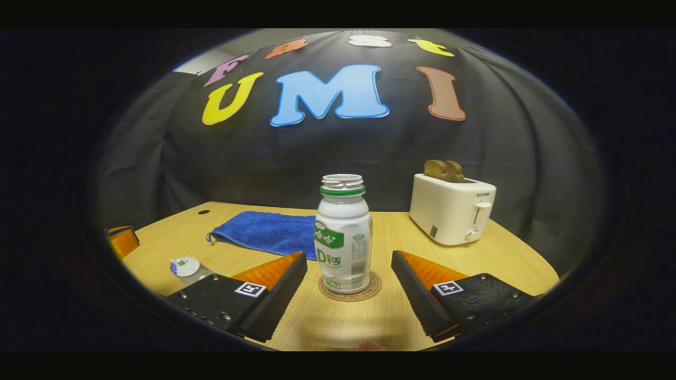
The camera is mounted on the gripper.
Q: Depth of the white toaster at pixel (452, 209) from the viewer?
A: 24.4 cm.
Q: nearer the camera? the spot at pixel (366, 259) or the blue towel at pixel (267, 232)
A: The spot at pixel (366, 259).
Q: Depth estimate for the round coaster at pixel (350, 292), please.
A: 19.4 cm.
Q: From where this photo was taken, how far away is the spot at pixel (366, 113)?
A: 41.4 cm.
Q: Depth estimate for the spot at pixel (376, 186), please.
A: 49.2 cm.
